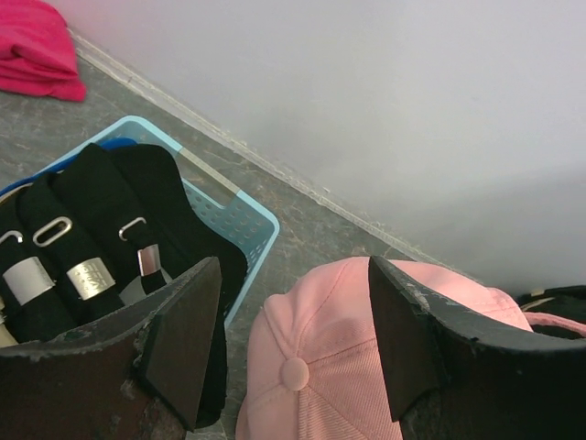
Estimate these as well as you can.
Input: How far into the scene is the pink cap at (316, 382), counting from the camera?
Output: 7.4 inches
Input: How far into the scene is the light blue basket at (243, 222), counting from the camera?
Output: 17.1 inches
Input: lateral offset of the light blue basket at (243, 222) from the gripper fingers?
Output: Left: 2.5 inches
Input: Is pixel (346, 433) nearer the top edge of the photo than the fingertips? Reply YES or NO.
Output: NO
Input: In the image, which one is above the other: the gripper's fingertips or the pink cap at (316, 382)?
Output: The gripper's fingertips
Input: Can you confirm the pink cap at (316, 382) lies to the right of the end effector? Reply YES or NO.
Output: YES
